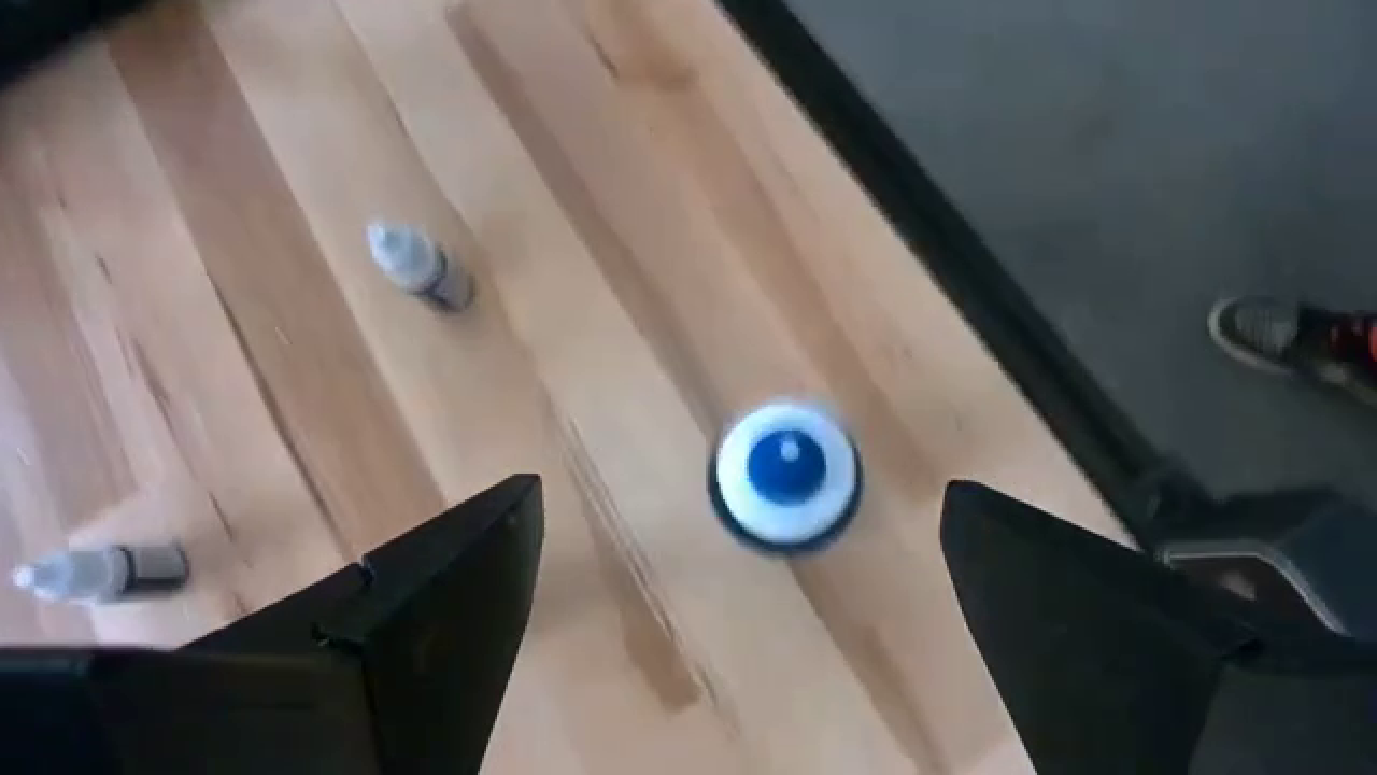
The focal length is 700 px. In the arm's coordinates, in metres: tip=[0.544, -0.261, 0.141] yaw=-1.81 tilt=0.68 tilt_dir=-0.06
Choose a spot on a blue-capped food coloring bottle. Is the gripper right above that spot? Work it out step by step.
Blue-capped food coloring bottle: pixel (786, 474)
Where the gripper would land: (767, 534)
Error right in the picture ≈ 0.005 m
Error up in the picture ≈ 0.010 m
Picture right, in the arm's axes = (cos(yaw), sin(yaw)) = (cos(-1.81), sin(-1.81)) = (-0.237, -0.972)
Picture up, in the arm's axes = (-sin(yaw), cos(yaw)) = (0.972, -0.237)
Move = error right × picture right + error up × picture up = 0.005 × (-0.237, -0.972) + 0.010 × (0.972, -0.237) = (0.009, -0.007) m
Target = tip + move = (0.544, -0.261) + (0.009, -0.007) = (0.553, -0.268) m
Distance to move = √(0.009² + (-0.007)²) = 0.011 m
Lined up (within 0.02 m)? 0.011 < 0.02, so yes
